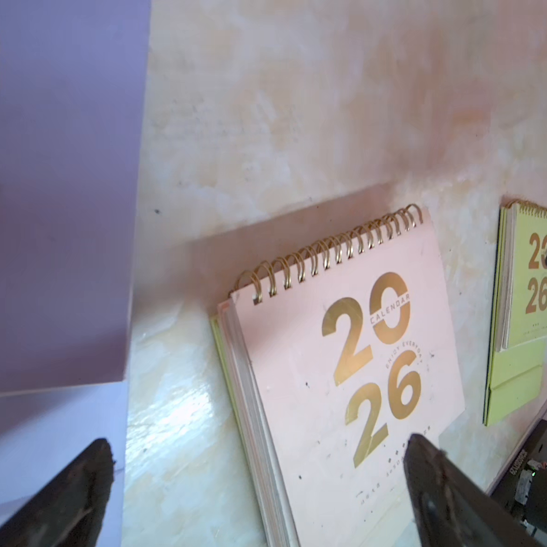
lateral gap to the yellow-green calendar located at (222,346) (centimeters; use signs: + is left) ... +1.5
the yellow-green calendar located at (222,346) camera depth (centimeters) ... 14.6
